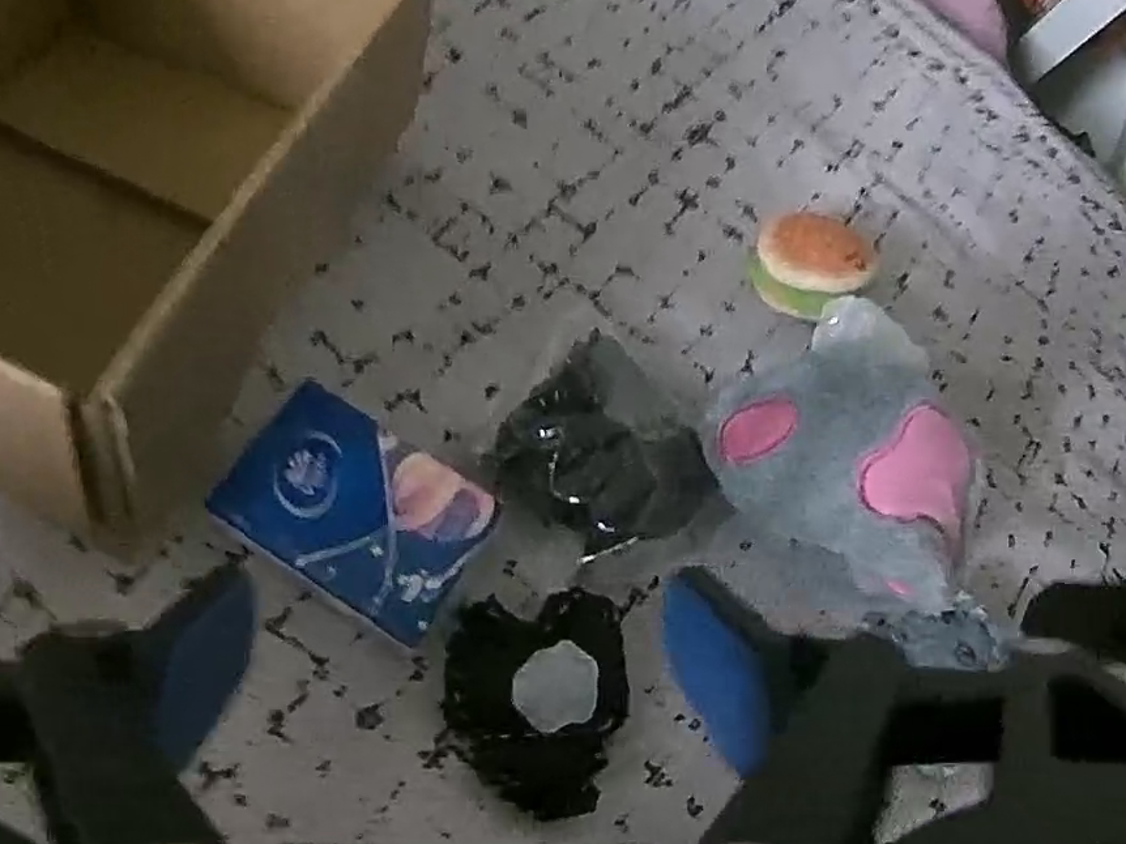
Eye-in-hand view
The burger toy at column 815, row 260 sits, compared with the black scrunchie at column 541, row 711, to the right in the photo.
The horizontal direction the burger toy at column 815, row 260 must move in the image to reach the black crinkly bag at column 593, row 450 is left.
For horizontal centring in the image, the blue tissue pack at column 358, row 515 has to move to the right.
